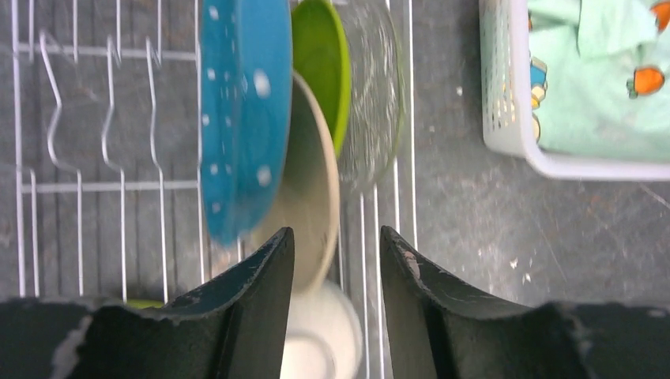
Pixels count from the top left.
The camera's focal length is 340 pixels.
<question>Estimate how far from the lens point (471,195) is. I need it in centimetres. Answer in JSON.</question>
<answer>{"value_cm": 37.3}</answer>
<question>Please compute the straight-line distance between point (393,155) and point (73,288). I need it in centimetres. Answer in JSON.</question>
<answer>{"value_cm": 31.3}</answer>
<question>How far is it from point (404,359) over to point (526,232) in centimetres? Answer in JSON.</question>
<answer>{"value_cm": 35.5}</answer>
